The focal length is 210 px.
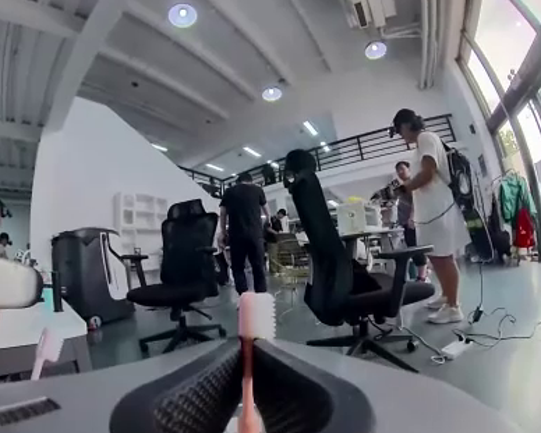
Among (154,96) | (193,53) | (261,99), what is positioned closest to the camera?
(193,53)

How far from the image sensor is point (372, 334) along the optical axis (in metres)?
1.019

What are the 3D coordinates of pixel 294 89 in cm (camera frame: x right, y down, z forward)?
(92.6, -450.9, 699.5)

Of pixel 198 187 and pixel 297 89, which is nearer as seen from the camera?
pixel 198 187

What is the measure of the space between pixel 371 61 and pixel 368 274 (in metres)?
7.557

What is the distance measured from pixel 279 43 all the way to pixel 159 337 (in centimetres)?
728.0

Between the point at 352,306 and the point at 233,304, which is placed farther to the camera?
the point at 233,304

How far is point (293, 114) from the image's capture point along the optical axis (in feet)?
23.334

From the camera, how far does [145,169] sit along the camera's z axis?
12.658ft

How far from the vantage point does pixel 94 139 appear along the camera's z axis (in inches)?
115.74

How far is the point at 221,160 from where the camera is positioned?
9.073 metres

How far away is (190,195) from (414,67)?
7.414 meters

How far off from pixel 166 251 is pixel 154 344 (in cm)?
78.2

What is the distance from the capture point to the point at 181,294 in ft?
3.927

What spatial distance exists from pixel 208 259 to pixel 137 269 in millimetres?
545

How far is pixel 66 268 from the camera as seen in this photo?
63.52 inches

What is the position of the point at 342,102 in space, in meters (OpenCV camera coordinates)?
(2.329, -3.661, 6.291)

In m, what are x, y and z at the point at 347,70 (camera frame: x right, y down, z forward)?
(2.592, -4.798, 6.117)

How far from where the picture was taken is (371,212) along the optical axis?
1.947 meters

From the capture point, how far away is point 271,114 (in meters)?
7.504

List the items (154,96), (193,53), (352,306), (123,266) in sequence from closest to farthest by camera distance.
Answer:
1. (352,306)
2. (123,266)
3. (193,53)
4. (154,96)

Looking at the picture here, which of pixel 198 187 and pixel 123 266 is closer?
pixel 123 266

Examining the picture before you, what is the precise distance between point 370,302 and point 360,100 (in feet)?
22.746
